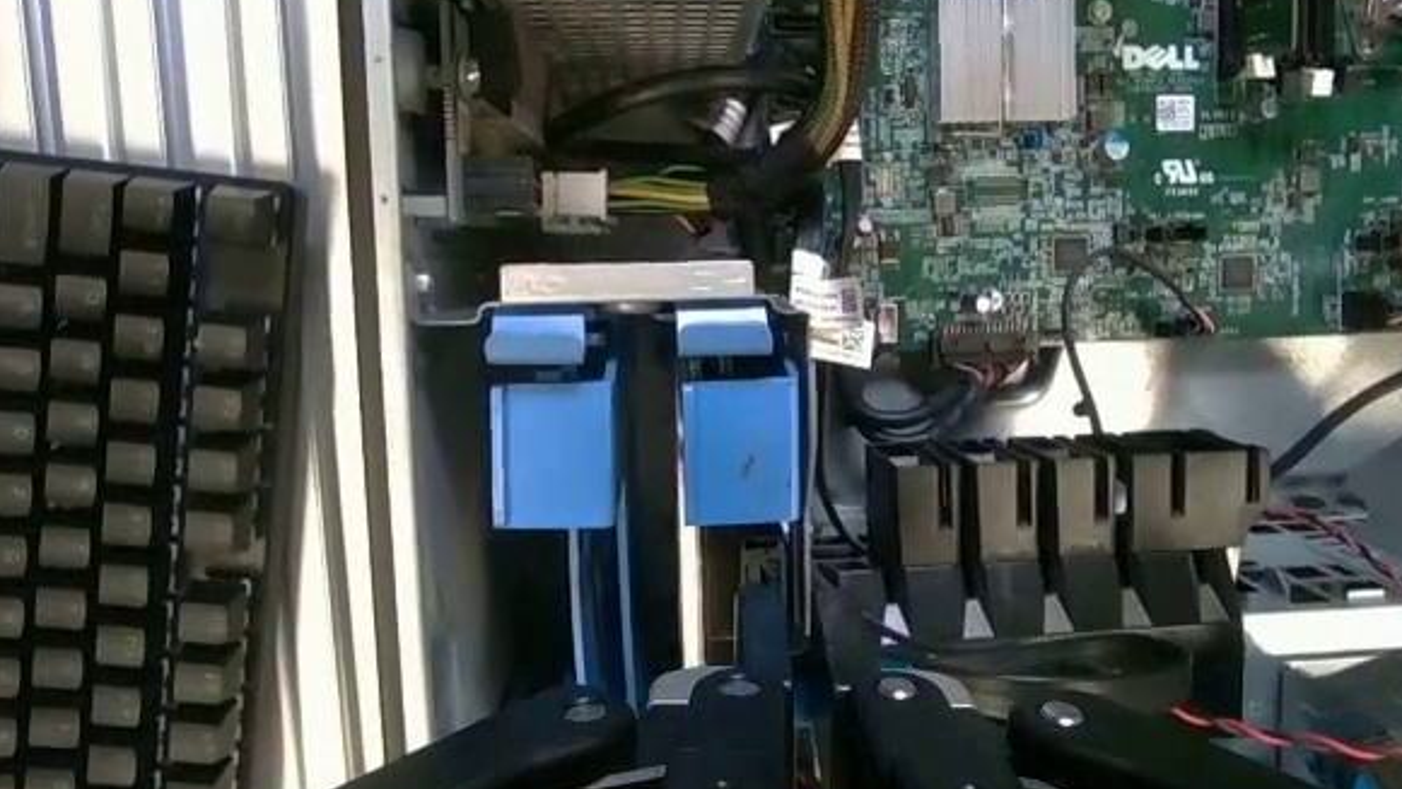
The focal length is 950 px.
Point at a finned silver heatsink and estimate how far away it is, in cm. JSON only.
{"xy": [1002, 34], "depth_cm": 29.7}
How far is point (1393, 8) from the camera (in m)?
0.31
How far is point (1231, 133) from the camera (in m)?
0.31
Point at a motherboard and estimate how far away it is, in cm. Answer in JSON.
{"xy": [1309, 179], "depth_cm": 31.6}
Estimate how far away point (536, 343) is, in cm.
16.3
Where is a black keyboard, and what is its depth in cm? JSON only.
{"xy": [124, 295], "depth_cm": 28.3}
